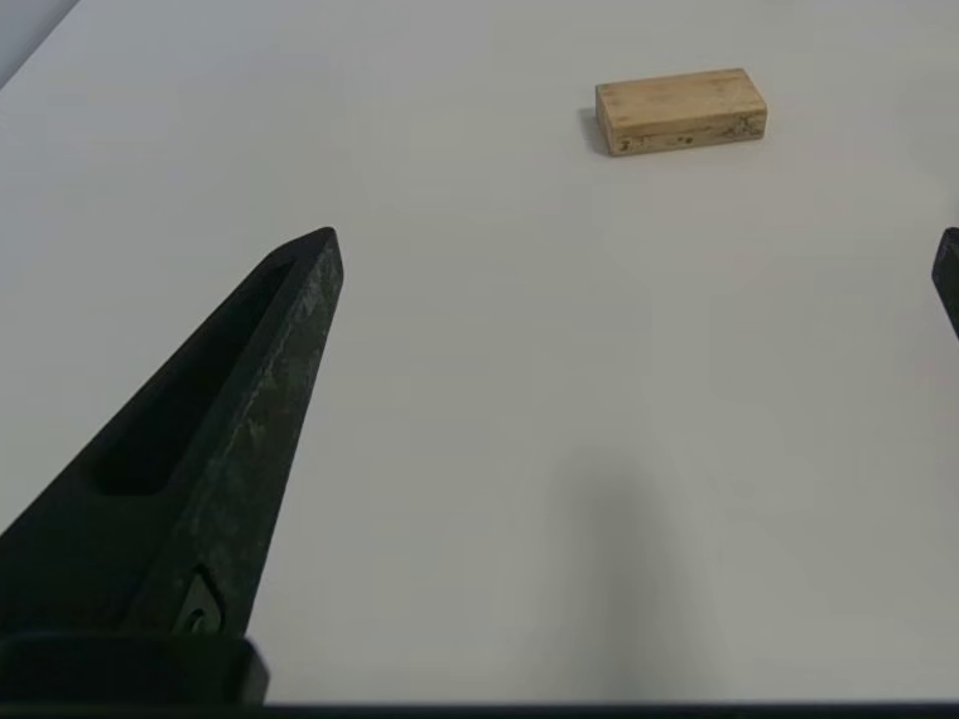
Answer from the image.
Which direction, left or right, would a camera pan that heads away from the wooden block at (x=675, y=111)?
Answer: left
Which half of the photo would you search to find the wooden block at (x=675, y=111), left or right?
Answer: right
